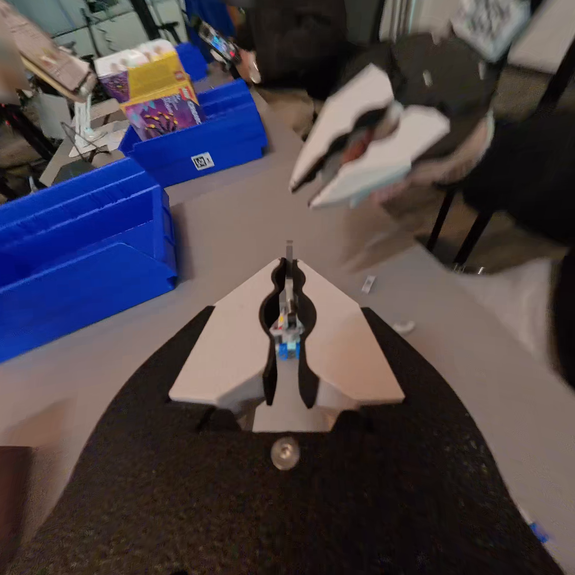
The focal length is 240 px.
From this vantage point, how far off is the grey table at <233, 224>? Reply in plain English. From the look of it, the grey table at <233, 224> is 389 millimetres from the camera.
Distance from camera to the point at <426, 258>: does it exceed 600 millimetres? no
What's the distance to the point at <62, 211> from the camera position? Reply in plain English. The camera is separated from the point at <62, 211> by 386 millimetres.
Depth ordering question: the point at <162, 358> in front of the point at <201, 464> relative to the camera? no
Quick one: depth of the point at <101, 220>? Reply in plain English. The depth of the point at <101, 220> is 413 millimetres.
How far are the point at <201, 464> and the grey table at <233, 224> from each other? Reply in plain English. The distance of the point at <201, 464> from the grey table at <233, 224> is about 374 millimetres.
